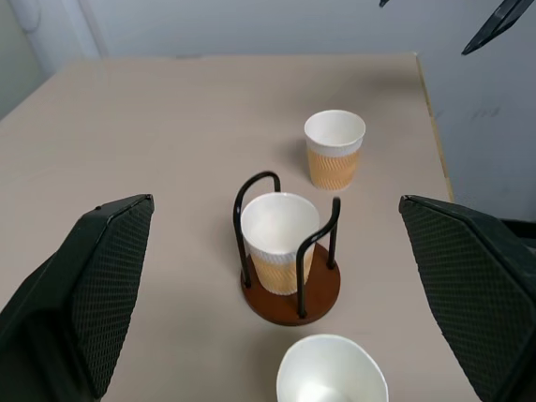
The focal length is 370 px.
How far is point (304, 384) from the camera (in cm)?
29.1
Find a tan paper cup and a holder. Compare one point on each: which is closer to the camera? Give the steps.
Tan paper cup: at (335, 132), depth ≈ 46.8 cm
Holder: at (285, 310), depth ≈ 35.2 cm
Depths: 35.2 < 46.8
Closer: holder
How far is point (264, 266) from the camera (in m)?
0.329
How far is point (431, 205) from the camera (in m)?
0.089
